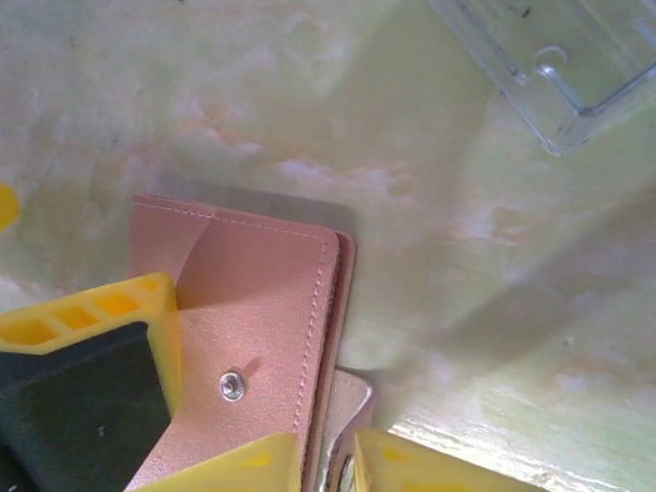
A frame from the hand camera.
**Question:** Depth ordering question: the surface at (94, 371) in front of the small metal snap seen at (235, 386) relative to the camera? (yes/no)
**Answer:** Yes.

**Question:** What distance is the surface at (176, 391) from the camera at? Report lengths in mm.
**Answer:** 133 mm.

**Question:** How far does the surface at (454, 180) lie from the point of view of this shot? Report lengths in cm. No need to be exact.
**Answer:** 13 cm.

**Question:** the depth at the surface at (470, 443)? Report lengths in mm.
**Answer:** 130 mm.

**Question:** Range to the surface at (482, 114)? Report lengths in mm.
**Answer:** 123 mm.

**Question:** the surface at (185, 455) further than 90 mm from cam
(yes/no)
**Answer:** Yes.

